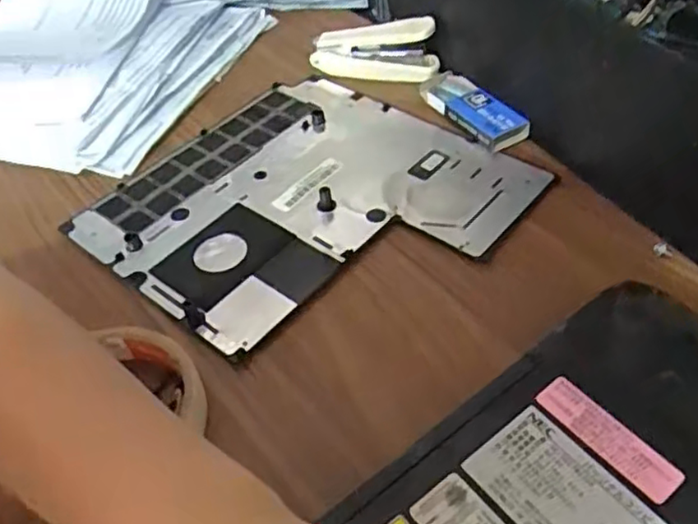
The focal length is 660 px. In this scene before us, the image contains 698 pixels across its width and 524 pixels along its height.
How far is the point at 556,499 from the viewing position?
0.765ft

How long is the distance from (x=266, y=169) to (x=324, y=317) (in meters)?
0.124

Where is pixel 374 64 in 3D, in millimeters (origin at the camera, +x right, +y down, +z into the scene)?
(18, -143, 477)

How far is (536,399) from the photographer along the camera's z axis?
0.259 m

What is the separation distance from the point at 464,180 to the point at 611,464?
199 mm

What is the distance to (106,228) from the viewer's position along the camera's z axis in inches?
15.39

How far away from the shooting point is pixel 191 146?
1.451ft

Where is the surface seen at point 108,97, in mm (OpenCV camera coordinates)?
(-169, -116, 469)

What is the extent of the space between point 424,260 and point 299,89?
196 mm

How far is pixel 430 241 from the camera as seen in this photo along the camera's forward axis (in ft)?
1.200

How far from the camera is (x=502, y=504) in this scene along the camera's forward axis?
0.234 m

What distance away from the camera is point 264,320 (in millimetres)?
334

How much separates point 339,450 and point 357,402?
23 millimetres

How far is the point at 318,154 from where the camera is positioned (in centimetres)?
42.3

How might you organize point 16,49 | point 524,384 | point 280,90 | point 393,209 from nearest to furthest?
1. point 524,384
2. point 393,209
3. point 280,90
4. point 16,49

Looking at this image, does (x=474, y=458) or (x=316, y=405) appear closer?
(x=474, y=458)

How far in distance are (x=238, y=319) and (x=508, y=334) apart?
5.38 inches

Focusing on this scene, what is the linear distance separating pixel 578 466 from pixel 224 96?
0.358 m

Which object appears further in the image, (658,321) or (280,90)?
(280,90)

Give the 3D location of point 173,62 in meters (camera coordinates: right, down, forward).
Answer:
(-0.132, -0.149, 0.497)

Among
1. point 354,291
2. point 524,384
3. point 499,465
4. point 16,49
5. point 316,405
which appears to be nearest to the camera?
point 499,465

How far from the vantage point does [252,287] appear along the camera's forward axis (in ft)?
1.155

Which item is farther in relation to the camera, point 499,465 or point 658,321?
point 658,321
